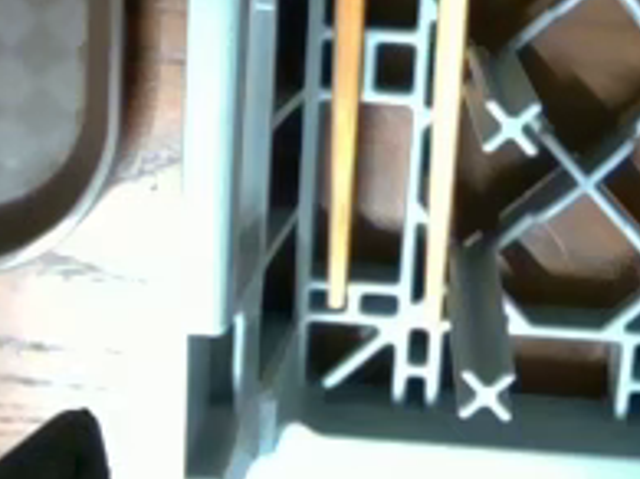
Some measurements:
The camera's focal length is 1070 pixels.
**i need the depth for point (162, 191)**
Maybe 0.301 meters.

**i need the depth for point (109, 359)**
Maybe 0.317 meters.

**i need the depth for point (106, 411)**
Maybe 0.322 meters.

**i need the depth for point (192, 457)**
Maybe 0.213 meters.

